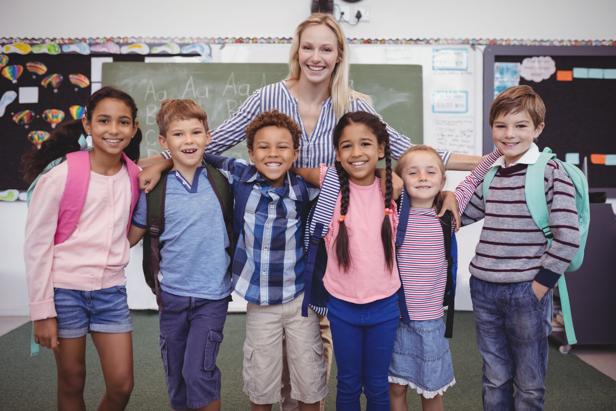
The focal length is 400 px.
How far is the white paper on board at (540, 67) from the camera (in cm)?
325.2
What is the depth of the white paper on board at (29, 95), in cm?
322.9
